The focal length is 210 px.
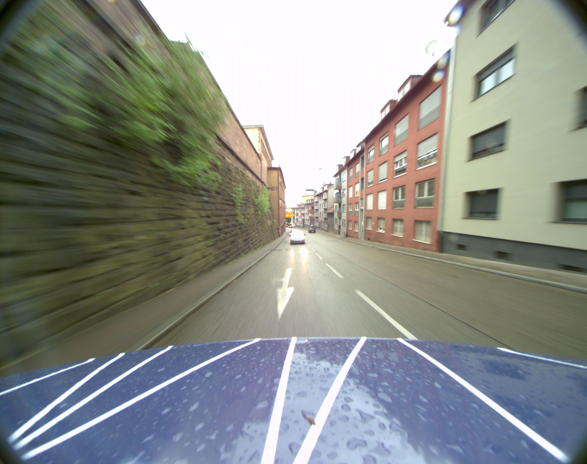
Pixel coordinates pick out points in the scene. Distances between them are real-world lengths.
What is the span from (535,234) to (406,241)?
29.9ft

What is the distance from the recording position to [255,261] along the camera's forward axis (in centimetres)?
1121

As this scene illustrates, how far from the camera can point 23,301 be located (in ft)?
8.24

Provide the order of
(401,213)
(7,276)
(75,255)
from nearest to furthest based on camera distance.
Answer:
(7,276) → (75,255) → (401,213)

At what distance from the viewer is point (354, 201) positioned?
31.1 metres

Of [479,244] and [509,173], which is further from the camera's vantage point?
[479,244]

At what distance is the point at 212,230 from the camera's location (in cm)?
856

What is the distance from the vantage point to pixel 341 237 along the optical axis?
125 feet

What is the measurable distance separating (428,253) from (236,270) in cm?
1216

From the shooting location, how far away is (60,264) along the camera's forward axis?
2.97 m

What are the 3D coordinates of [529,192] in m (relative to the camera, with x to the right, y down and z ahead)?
(8.58, -1.53, 7.54)

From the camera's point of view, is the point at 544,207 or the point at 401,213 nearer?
the point at 544,207

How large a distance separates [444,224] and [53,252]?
49.6 feet

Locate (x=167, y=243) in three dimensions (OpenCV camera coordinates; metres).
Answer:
(-3.37, 0.24, 5.45)

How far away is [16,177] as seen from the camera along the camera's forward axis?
2.68m

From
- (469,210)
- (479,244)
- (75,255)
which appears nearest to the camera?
(75,255)

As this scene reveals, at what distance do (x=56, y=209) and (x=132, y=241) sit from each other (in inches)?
54.3

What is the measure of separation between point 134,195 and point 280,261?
7757mm

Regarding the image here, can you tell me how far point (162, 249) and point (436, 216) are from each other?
1445 cm

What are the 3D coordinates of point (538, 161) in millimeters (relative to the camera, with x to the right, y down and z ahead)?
(8566, -2548, 7246)

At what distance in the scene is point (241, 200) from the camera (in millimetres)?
14687

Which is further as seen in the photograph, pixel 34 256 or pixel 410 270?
pixel 410 270

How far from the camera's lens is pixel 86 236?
3.42 metres
